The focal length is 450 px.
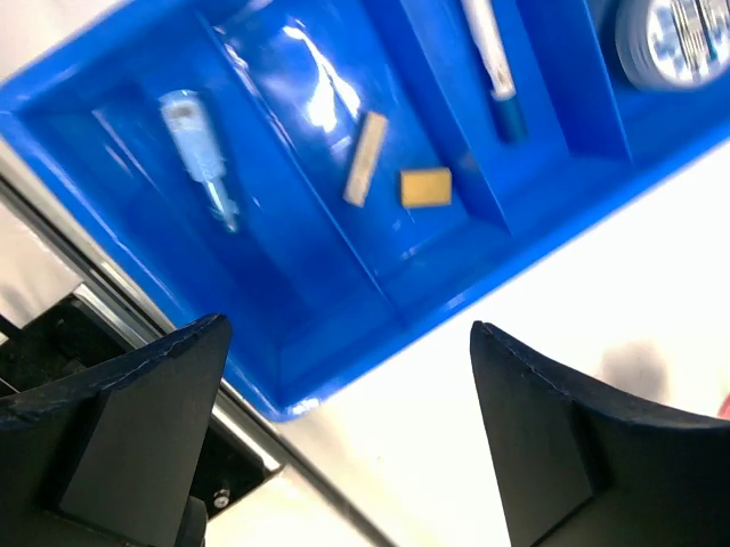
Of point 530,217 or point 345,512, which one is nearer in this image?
point 530,217

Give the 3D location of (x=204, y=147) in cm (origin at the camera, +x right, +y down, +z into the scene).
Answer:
(-8.9, -7.2, 24.8)

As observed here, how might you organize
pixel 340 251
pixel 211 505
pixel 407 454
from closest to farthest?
1. pixel 340 251
2. pixel 211 505
3. pixel 407 454

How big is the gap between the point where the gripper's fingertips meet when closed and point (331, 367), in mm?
108

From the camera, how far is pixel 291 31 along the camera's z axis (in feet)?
0.815

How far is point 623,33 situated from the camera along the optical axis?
0.229m

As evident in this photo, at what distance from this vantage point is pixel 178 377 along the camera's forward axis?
113 millimetres

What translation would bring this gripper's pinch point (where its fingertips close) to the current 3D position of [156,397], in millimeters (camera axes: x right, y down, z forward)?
(-41, 11, -48)

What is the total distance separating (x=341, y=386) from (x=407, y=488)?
20.8cm

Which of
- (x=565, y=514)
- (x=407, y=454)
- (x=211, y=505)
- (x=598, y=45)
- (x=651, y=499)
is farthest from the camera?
(x=407, y=454)

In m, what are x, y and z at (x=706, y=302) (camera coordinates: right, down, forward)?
(0.301, 0.022, 0.391)

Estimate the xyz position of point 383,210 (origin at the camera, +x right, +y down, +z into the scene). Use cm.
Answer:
(1.2, -4.4, 29.6)

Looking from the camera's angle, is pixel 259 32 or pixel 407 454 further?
pixel 407 454

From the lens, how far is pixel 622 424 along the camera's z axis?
0.063m

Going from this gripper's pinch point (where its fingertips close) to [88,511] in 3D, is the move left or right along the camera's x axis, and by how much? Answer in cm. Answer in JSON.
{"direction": "left", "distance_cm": 4.3}

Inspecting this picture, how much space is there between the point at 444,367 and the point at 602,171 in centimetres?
18.3

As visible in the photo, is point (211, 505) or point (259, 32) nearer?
point (259, 32)

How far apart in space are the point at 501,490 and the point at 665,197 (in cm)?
32.4

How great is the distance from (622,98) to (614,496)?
28.0 cm

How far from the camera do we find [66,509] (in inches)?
2.84

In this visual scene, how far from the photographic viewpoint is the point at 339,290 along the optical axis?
31.1 centimetres

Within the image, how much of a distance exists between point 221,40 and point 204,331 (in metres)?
0.186

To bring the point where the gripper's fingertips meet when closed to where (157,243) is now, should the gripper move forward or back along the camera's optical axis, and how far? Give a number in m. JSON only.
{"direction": "forward", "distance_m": 0.076}

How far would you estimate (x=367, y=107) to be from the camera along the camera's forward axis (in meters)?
0.271

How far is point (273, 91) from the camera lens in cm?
25.8

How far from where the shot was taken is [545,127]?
0.297 meters

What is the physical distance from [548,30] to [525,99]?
4.3cm
